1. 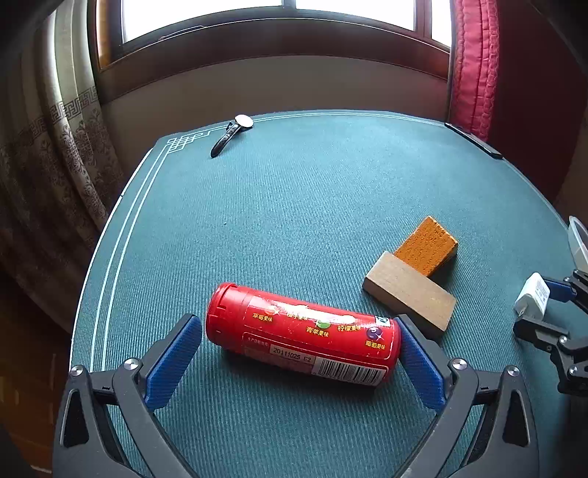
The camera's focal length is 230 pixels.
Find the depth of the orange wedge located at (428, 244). Approx. 13.2 centimetres
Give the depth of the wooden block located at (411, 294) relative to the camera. Approx. 11.6 centimetres
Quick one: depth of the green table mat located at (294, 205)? Approx. 18.8 centimetres
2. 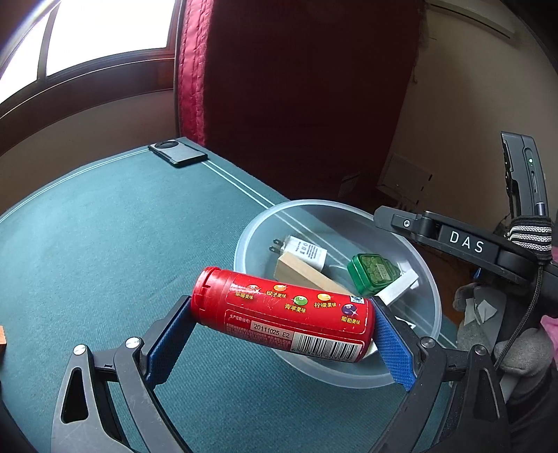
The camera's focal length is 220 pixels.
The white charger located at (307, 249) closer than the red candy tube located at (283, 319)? No
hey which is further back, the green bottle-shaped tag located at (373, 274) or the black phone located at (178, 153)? The black phone
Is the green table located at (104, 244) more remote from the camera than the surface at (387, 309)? Yes
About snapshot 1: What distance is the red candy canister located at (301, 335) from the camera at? Approx. 9.0 centimetres
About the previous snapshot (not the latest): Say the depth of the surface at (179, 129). Approx. 47.9 centimetres
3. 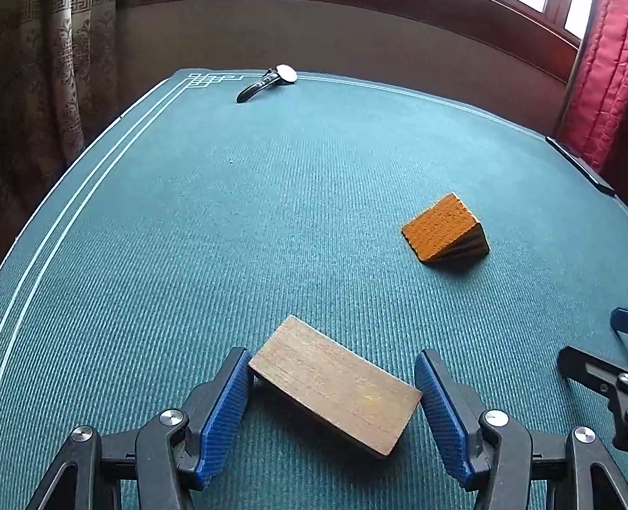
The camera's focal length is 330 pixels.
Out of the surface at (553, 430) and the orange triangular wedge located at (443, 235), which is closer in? The surface at (553, 430)
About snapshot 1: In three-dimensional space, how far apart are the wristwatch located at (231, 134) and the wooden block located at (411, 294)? Approx. 28.4 centimetres
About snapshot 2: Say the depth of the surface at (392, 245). Approx. 25.5 centimetres
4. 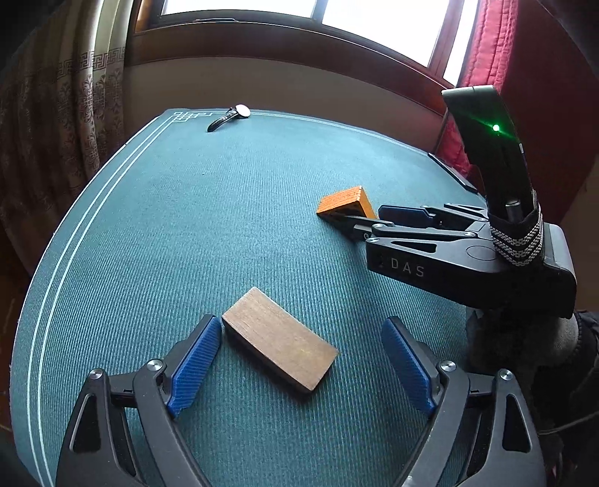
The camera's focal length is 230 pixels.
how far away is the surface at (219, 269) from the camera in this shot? Approx. 14.3 centimetres
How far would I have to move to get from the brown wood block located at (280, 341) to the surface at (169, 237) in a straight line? Approx. 11.1 centimetres
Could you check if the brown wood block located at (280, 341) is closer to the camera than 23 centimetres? Yes
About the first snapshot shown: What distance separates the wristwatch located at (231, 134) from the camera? Approx. 27.1 centimetres
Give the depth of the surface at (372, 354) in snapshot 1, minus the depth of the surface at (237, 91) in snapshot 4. -41.3 centimetres
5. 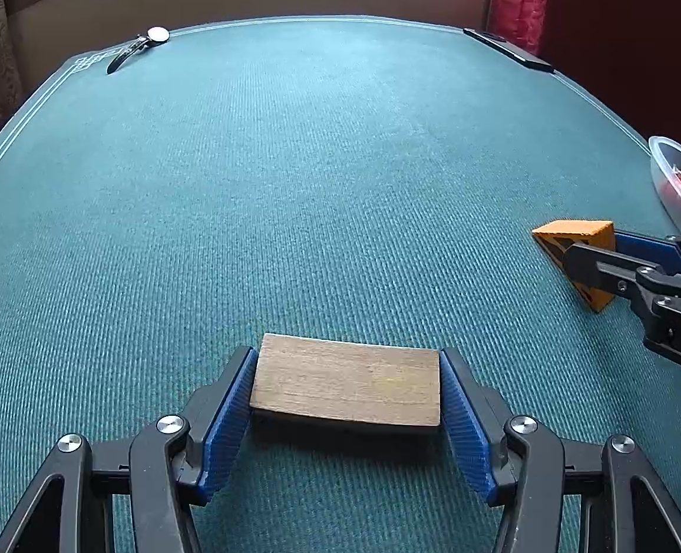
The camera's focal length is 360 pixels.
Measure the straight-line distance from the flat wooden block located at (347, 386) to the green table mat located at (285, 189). Approx. 11.4 centimetres
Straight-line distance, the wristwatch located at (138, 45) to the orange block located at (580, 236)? Approx. 47.1 centimetres
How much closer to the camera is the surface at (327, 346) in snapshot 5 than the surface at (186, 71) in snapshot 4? 30.2 centimetres
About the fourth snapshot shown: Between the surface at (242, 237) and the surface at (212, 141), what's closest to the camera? The surface at (242, 237)
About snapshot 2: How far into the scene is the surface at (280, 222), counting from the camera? Approx. 25.4 centimetres
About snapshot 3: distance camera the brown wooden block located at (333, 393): Approx. 10.0 centimetres
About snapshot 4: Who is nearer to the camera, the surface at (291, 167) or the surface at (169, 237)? The surface at (169, 237)
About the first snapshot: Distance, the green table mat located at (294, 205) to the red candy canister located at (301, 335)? Approx. 12.2 centimetres
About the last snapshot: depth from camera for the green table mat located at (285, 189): Approx. 18.4 centimetres
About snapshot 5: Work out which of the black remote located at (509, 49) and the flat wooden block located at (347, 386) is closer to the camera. The flat wooden block
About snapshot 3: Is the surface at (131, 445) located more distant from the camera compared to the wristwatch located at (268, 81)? No
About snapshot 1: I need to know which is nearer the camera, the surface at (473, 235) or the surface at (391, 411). The surface at (391, 411)
